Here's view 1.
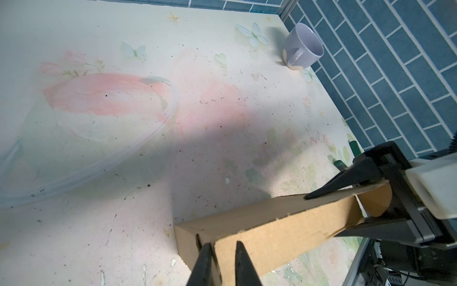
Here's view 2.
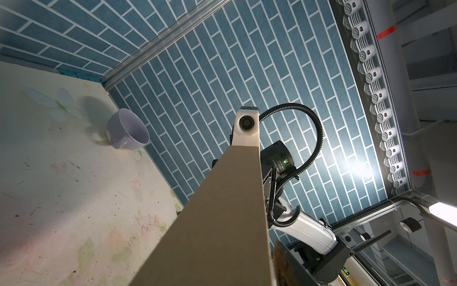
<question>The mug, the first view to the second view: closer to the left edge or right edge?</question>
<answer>left edge</answer>
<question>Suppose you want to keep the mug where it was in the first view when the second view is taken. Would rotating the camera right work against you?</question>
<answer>yes</answer>
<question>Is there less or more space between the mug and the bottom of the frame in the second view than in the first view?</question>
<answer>less</answer>
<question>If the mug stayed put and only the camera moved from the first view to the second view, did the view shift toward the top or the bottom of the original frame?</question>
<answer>the top</answer>
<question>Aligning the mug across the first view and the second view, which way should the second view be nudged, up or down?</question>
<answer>up</answer>
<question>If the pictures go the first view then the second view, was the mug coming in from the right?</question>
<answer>yes</answer>
